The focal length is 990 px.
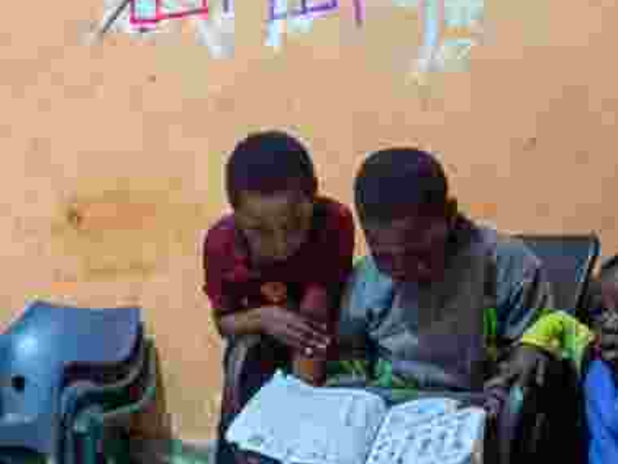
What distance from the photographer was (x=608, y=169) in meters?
2.26

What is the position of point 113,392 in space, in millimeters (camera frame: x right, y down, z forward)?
(-480, 396, 2380)

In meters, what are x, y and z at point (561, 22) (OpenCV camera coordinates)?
(0.54, -0.46, 2.32)

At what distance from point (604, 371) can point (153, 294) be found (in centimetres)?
138

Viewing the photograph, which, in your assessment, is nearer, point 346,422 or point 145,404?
point 346,422

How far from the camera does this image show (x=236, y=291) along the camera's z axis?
85.3 inches

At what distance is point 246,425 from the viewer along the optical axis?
170 cm

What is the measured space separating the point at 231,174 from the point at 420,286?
45 cm

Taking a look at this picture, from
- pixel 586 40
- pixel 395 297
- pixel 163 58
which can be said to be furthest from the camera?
pixel 163 58

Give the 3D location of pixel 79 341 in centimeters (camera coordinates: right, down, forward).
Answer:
(-59, 28, 247)

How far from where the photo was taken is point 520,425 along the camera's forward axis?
5.09ft

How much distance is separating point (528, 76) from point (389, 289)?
2.31 feet

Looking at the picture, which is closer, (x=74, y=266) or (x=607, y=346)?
(x=607, y=346)

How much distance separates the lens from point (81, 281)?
9.23 ft

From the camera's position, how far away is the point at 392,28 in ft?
8.12

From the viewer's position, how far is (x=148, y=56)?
2747 millimetres

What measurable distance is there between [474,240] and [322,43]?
87 centimetres

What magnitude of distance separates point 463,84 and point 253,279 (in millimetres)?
695

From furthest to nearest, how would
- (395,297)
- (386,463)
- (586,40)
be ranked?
(586,40), (395,297), (386,463)

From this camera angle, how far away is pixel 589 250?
2.07 meters

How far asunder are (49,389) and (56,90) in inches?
38.4

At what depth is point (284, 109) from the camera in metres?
2.58
